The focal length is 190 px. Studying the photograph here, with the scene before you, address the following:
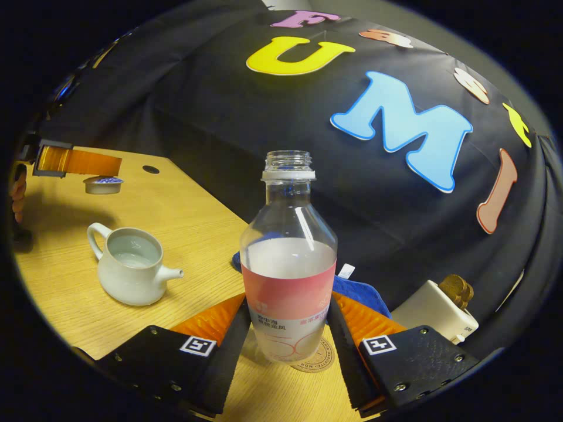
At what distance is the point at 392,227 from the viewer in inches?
15.64

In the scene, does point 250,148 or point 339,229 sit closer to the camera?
point 339,229

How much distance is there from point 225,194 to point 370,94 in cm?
54.9

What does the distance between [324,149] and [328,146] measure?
1.4 cm

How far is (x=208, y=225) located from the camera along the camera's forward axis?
15.69 inches

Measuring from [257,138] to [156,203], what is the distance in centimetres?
33.4

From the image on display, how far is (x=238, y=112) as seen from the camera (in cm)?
50.0

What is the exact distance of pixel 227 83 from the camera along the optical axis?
1.592ft

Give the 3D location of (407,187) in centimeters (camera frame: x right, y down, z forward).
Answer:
(30.9, -6.8, 37.8)

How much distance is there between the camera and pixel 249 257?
0.309 ft

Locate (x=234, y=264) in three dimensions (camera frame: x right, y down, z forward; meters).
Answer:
(-0.082, 0.104, 0.302)

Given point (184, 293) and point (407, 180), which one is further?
point (407, 180)

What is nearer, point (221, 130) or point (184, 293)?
point (184, 293)

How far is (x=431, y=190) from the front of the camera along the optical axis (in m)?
0.355

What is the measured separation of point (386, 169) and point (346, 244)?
0.773ft

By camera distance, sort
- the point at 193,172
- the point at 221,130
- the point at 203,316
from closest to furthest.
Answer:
the point at 203,316
the point at 221,130
the point at 193,172

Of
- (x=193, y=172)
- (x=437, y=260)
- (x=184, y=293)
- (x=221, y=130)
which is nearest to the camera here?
(x=184, y=293)

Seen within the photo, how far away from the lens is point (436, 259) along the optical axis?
1.166 feet

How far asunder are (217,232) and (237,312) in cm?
31.0

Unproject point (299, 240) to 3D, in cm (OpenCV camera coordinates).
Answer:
(0.9, 1.6, 9.1)

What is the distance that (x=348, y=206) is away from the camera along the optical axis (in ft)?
1.415

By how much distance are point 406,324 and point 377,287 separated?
0.528 feet

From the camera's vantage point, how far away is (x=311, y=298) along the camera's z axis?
90mm
